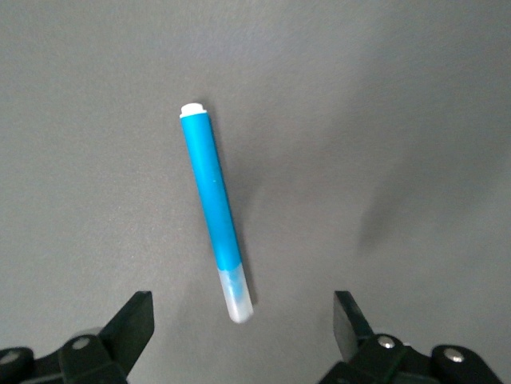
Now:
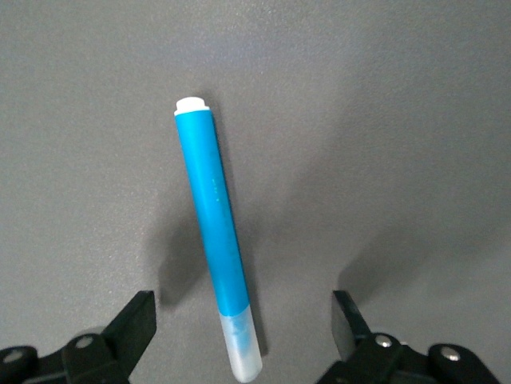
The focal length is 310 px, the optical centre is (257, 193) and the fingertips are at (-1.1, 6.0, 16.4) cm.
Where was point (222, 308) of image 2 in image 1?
[220, 264]
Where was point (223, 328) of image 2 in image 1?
[221, 279]
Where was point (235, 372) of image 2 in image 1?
[232, 316]
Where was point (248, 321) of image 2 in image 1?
[241, 275]
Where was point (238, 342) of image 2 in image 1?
[233, 290]
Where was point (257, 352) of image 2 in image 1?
[248, 300]
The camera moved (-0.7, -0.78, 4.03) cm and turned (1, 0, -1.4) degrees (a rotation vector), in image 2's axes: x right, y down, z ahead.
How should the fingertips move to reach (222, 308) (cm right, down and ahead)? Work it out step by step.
Same point in image 1: (220, 264)
Lens distortion: small
Corrected for the turn = (220, 264) rotated by (-1, 0, 1.4) degrees = (218, 269)
Parallax in y = 269 - 308 = -39 px
Pixels from centre = 269 - 193 = 76 px
Depth = (focal length * move down - pixels from centre * move ahead) / parallax = (310 * (-0.78) - 76 * 4.03) / (-39) = (-241.8 - 306.28) / (-39) = -548.08 / (-39) = 14.1 cm
Right of the camera = (x - centre x) * depth / focal length = (222 - 257) * 14.1 / 310 = -1.6 cm
Down from the camera = (y - centre y) * depth / focal length = (308 - 193) * 14.1 / 310 = 5.2 cm
Offset = (right, down, depth) - fingertips = (-1.6, 5.2, 14.1) - (-1.1, 6.0, 16.4) = (-0.5, -0.8, -2.3) cm
Is that point where the fingertips would close? yes
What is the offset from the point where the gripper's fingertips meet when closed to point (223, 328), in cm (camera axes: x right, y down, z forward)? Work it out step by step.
Same point in image 1: (221, 279)
Lens distortion: small
Corrected for the turn = (221, 279) rotated by (-1, 0, 1.4) degrees = (219, 284)
Parallax in y = 284 - 328 = -44 px
Pixels from centre = 284 - 193 = 91 px
Depth = (focal length * move down - pixels from centre * move ahead) / parallax = (310 * (-0.78) - 91 * 4.03) / (-44) = (-241.8 - 366.73) / (-44) = -608.53 / (-44) = 13.8 cm
Right of the camera = (x - centre x) * depth / focal length = (223 - 257) * 13.8 / 310 = -1.5 cm
Down from the camera = (y - centre y) * depth / focal length = (328 - 193) * 13.8 / 310 = 6.0 cm
Offset = (right, down, depth) - fingertips = (-1.5, 6.0, 13.8) - (-1.1, 6.0, 16.4) = (-0.4, 0.0, -2.6) cm
Is that point where the fingertips would close? maybe
